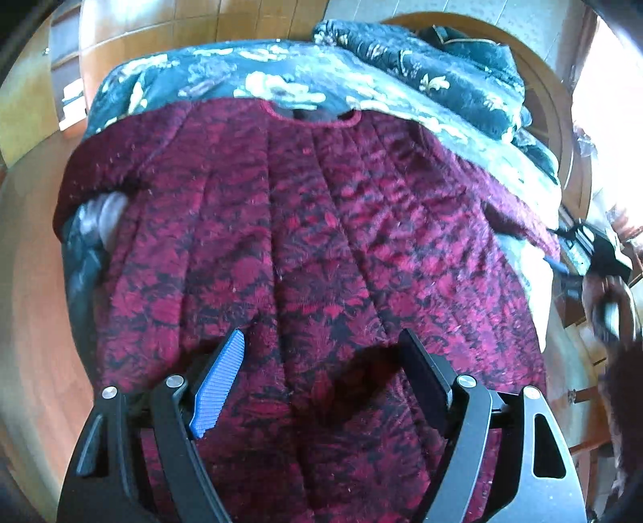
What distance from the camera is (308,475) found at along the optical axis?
8.6 centimetres

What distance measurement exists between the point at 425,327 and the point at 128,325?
0.592 feet

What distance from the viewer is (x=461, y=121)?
0.66 metres

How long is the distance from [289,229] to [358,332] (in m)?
0.09

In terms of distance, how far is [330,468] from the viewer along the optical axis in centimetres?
8.9

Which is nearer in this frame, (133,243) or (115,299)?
(115,299)

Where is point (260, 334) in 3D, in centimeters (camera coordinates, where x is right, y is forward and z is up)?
(-3.2, 12.4, -3.4)

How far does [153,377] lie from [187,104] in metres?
0.34

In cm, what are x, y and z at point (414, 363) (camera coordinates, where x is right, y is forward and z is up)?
(4.1, 9.9, -4.2)

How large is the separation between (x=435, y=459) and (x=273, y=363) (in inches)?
4.02

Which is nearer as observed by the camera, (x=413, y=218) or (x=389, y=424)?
(x=389, y=424)

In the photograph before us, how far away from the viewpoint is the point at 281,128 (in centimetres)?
26.5

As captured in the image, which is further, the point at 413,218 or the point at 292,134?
the point at 292,134

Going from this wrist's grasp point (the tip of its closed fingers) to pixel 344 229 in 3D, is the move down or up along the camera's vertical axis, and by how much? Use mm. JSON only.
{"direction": "up", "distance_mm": 63}

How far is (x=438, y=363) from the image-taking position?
0.09 m

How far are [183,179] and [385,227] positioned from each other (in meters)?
0.18

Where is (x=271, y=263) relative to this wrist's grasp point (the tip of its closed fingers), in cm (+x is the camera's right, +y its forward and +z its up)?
(-3.0, 2.0, 3.8)

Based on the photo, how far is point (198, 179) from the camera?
0.19 m

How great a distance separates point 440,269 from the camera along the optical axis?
0.562 ft

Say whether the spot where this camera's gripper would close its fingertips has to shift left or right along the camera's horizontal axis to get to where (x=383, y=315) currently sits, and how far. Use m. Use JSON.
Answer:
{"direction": "right", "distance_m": 0.037}

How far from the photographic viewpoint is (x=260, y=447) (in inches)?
3.61

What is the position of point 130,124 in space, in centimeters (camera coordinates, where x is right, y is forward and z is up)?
(-25.0, 21.0, 18.9)

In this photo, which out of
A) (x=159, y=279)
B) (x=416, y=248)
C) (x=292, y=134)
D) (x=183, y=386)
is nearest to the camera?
(x=183, y=386)

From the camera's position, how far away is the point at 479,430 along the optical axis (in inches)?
1.89

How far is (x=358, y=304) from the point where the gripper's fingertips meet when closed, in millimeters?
29

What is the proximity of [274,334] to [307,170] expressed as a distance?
15.7 cm

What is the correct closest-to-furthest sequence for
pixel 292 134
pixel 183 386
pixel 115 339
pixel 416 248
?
pixel 183 386 < pixel 115 339 < pixel 416 248 < pixel 292 134
